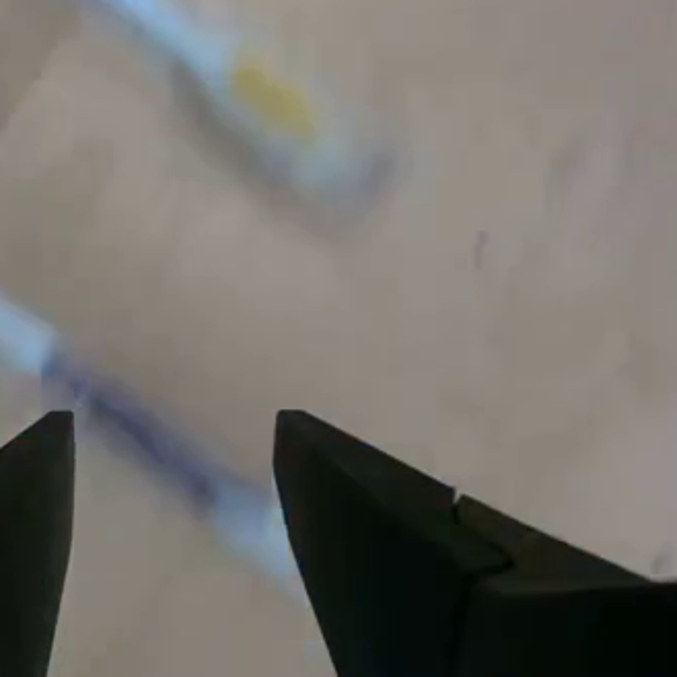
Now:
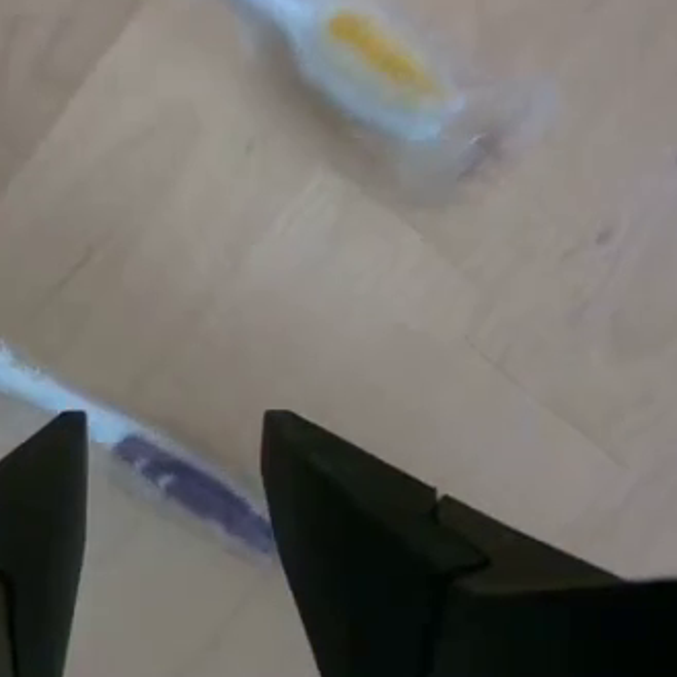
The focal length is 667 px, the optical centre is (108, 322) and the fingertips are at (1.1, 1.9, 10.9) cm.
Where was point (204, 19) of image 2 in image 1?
[121, 54]
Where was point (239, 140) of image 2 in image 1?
[157, 164]
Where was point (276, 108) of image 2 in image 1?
[191, 134]
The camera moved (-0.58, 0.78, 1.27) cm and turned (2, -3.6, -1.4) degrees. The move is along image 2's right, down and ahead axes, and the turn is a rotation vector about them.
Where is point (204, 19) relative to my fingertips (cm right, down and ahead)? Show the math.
In image 1: (121, 54)
Lens distortion: small
Without the rotation = (121, 54) rotated by (-2, 3.6, 1.4) degrees = (169, 81)
Disparity in y = 81 - 19 = 62 px
Pixels from centre = 81 - 322 = -241 px
Depth = (focal length * move down - pixels from centre * move ahead) / disparity = (667 * 0.78 - (-241) * 1.27) / 62 = (520.26 - (-306.07)) / 62 = 826.33 / 62 = 13.3 cm
Right of the camera = (x - centre x) * depth / focal length = (204 - 108) * 13.3 / 667 = 1.9 cm
Down from the camera = (y - centre y) * depth / focal length = (19 - 322) * 13.3 / 667 = -6.0 cm
From the fingertips = (right, down, depth) - fingertips = (1.9, -6.0, 13.3) - (1.1, 1.9, 10.9) = (0.8, -7.9, 2.4) cm
Between the fingers? no
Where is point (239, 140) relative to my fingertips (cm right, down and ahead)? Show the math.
In image 1: (157, 164)
Lens distortion: small
Without the rotation = (157, 164) rotated by (-2, 3.6, 1.4) degrees = (202, 189)
Disparity in y = 189 - 140 = 49 px
Pixels from centre = 189 - 322 = -133 px
Depth = (focal length * move down - pixels from centre * move ahead) / disparity = (667 * 0.78 - (-133) * 1.27) / 49 = (520.26 - (-168.91)) / 49 = 689.17 / 49 = 14.1 cm
Right of the camera = (x - centre x) * depth / focal length = (239 - 108) * 14.1 / 667 = 2.8 cm
Down from the camera = (y - centre y) * depth / focal length = (140 - 322) * 14.1 / 667 = -3.8 cm
From the fingertips = (right, down, depth) - fingertips = (2.8, -3.8, 14.1) - (1.1, 1.9, 10.9) = (1.7, -5.7, 3.2) cm
Between the fingers? no
